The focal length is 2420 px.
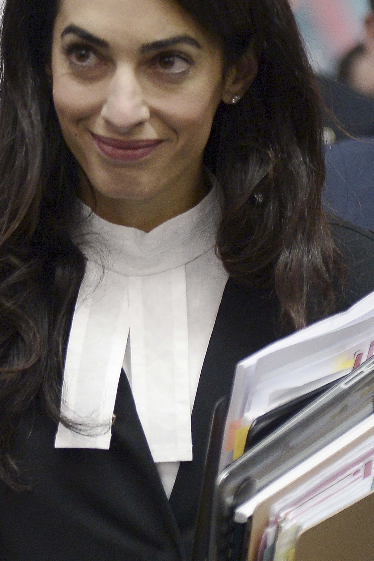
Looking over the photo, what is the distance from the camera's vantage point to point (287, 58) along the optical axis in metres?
2.99

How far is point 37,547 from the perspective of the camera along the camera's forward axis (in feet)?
9.06

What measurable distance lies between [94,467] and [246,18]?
55 cm

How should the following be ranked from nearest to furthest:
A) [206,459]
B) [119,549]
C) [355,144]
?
[206,459] → [119,549] → [355,144]

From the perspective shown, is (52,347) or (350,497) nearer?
(350,497)

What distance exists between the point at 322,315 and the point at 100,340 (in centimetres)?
29

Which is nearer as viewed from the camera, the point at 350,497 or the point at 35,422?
the point at 350,497

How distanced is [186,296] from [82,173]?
0.22 m

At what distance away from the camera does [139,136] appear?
106 inches

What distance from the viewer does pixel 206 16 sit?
2.71m

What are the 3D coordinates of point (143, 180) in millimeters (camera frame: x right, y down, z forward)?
(-50, -115, 2780)

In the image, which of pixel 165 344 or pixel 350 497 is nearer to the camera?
pixel 350 497

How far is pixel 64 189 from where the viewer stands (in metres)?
3.05

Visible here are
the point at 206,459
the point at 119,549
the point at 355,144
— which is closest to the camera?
the point at 206,459

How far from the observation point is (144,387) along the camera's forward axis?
285 centimetres

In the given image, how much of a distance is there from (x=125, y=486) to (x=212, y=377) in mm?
184

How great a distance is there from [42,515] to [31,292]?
30cm

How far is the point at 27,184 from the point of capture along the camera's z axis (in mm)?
2945

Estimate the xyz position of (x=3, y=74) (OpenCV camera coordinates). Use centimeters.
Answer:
(-24, -26, 310)

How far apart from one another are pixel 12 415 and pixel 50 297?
8.1 inches

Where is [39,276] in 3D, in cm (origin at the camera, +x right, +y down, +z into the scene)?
(-18, 0, 295)

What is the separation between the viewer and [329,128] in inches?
224

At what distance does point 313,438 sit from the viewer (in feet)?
7.63
